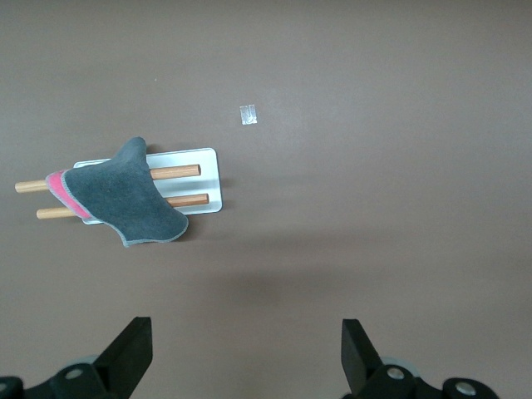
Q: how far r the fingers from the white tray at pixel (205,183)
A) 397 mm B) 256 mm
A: A
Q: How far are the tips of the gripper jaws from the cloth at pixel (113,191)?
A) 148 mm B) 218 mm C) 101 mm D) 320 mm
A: D
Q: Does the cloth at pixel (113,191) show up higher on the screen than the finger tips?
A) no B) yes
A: B
